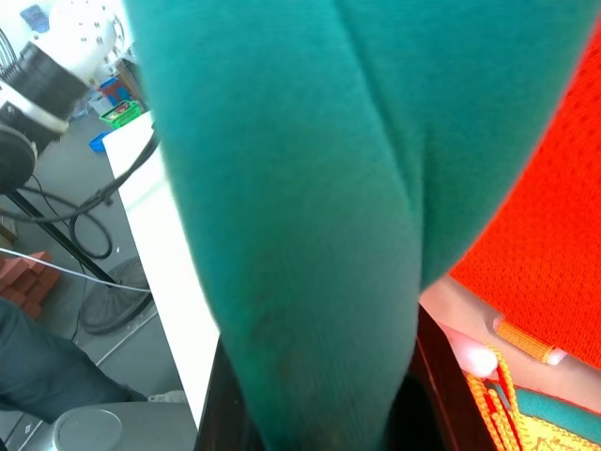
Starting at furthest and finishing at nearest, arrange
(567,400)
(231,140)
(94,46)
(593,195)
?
(94,46) > (567,400) > (593,195) > (231,140)

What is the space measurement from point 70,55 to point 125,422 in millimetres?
321

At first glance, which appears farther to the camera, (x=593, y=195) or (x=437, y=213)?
(x=593, y=195)

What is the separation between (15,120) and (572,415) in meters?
0.401

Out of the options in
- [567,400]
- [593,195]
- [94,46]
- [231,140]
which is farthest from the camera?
[94,46]

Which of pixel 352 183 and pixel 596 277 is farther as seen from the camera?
pixel 596 277

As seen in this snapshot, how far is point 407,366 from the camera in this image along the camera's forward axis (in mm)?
61

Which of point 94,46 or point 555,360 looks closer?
point 555,360

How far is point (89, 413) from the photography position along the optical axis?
325 mm

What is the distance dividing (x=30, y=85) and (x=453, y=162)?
0.344 m

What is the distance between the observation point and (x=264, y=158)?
5.1cm

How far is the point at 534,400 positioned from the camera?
153 millimetres

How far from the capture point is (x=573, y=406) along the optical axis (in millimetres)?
153

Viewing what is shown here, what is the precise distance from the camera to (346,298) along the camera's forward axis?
0.180 feet

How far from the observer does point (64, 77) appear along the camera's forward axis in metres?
0.294

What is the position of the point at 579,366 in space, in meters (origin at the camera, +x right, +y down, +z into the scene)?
(0.137, 0.068, 0.176)

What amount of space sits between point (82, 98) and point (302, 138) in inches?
13.78

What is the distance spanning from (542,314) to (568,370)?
0.119 feet

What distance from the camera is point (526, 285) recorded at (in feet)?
0.519

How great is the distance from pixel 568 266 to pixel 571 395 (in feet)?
0.237

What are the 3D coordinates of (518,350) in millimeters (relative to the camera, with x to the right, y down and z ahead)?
(114, 64, 187)

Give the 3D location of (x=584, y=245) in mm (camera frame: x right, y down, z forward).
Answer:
(102, 7, 129)

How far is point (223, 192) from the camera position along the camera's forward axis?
0.052 metres
